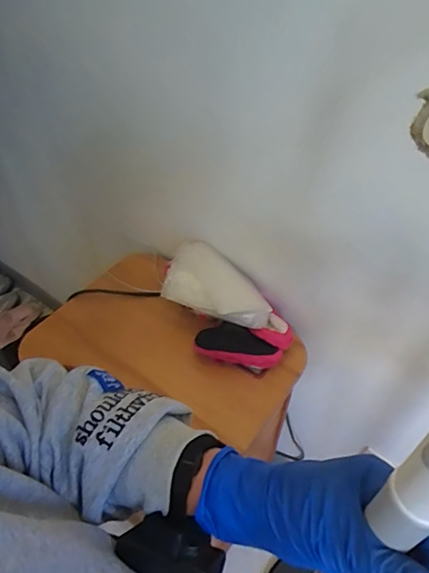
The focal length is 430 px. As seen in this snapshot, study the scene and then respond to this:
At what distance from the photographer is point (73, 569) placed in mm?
243

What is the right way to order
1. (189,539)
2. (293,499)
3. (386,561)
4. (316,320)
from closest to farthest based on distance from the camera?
(386,561), (293,499), (189,539), (316,320)

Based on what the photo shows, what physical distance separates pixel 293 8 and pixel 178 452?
0.450 meters

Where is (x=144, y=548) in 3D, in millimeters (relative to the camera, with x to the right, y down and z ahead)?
(-47, 176, 290)

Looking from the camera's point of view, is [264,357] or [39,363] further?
[264,357]

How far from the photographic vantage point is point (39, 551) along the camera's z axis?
23.2cm

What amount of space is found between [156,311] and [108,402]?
0.492 metres

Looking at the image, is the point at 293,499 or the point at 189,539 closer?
the point at 293,499

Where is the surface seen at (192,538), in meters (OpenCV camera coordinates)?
(-0.015, 0.164, 0.283)

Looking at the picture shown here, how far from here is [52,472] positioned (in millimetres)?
311

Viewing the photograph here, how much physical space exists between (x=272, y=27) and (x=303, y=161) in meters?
0.255

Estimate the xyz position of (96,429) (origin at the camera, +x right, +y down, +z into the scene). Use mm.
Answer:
(-84, 101, 308)

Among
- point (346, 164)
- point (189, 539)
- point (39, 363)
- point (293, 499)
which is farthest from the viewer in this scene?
point (346, 164)

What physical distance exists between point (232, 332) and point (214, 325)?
3.7cm

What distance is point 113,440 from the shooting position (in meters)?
0.304

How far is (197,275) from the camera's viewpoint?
2.622 feet

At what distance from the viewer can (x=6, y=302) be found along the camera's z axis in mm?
1717

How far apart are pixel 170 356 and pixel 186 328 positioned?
0.062m

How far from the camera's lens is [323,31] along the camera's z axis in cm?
50.9

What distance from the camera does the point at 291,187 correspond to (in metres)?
0.729

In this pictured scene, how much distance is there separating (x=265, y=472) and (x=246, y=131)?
0.472 metres

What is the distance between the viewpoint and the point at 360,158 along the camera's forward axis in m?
0.705

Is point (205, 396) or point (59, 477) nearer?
point (59, 477)
